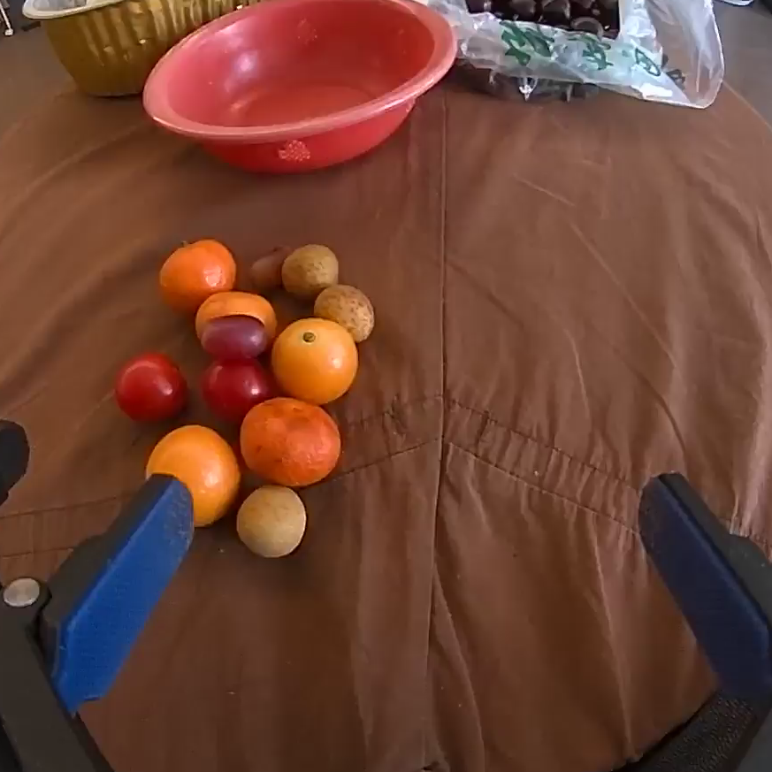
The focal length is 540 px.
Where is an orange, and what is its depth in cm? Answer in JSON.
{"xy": [287, 438], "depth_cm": 18.8}
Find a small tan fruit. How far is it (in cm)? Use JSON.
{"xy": [347, 306], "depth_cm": 23.2}
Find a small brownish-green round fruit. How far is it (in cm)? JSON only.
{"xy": [272, 514], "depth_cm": 18.2}
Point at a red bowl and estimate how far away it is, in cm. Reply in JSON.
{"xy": [297, 83], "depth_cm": 36.9}
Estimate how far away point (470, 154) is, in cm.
31.8
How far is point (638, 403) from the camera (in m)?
0.221
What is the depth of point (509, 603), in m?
0.177
